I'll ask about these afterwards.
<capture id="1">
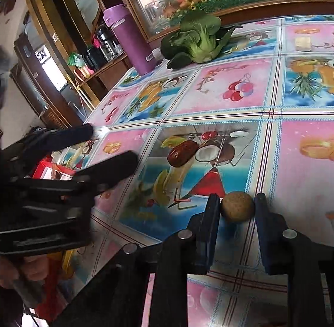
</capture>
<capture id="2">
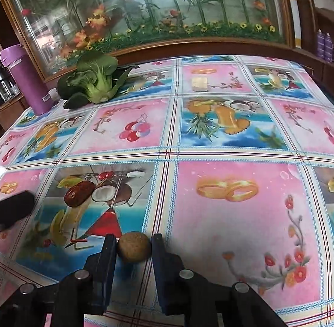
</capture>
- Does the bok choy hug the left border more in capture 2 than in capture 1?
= yes
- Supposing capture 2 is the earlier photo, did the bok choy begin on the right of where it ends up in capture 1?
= no
